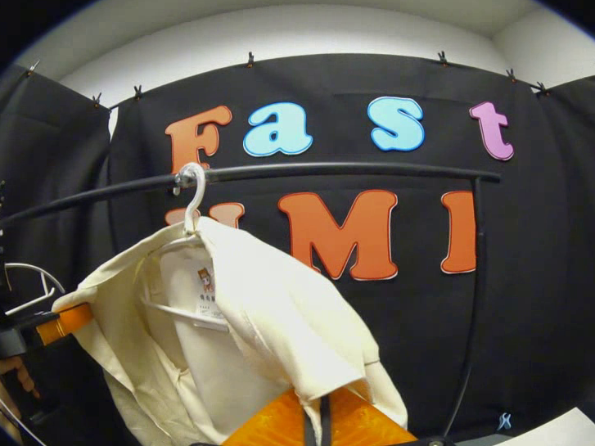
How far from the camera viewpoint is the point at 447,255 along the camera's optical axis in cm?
77.8

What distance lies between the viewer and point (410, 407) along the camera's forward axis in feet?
2.469

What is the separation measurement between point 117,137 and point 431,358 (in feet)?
5.625

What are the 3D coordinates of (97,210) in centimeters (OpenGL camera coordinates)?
(-82.9, 9.5, -84.8)

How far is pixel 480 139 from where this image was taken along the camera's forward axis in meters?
0.785

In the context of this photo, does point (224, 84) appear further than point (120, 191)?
Yes

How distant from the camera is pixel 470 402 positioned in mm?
705

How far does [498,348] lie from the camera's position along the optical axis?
713 millimetres

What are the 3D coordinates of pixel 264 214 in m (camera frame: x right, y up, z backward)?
(-0.110, 0.033, -0.875)

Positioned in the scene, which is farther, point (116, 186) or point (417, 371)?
point (417, 371)

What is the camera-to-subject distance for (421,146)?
823mm

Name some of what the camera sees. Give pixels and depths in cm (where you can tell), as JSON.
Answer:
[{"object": "cream shirt", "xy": [276, 325]}, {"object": "black rail", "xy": [358, 168], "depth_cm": 32.3}, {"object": "white hanger", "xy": [190, 215]}]

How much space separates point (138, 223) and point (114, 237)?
5.05 inches

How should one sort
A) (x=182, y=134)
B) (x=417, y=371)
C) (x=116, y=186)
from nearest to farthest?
(x=116, y=186)
(x=417, y=371)
(x=182, y=134)

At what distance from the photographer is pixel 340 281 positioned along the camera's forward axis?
826mm

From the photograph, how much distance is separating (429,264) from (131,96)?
5.307 ft

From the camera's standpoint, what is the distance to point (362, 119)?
86.4 cm

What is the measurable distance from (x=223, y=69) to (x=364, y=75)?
624mm
